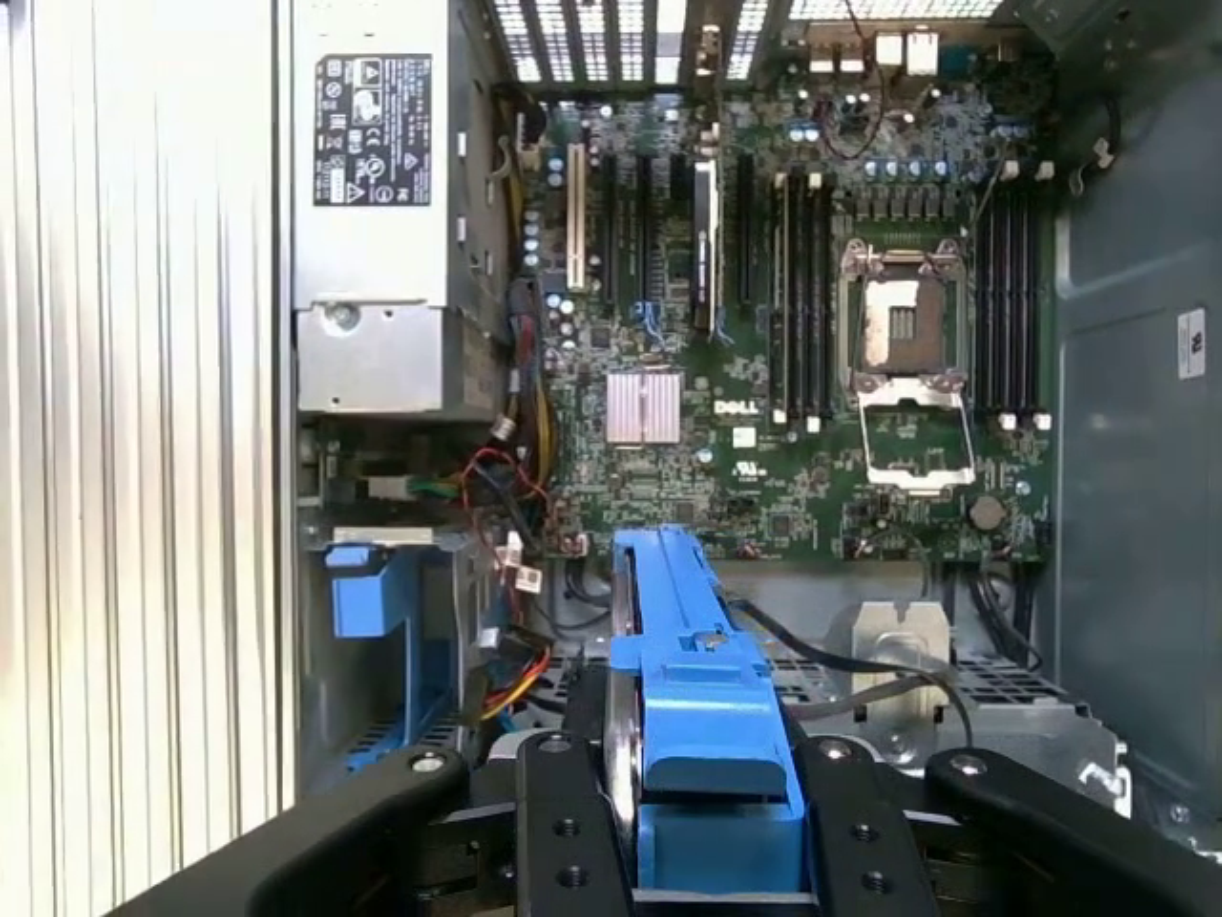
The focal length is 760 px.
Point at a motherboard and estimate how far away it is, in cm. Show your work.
Position in the image: (795, 277)
Endpoints: (786, 79), (790, 558)
Size in the image = sqrt((790 - 786)**2 + (558 - 79)**2) = 479 px
True size ~ 29.4 cm
Distance from the camera = focal length * true size / size in the image = 760 * 29.4 / 479 = 46.6 cm
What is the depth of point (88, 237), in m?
0.34
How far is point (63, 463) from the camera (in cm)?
34.0
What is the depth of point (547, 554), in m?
0.47
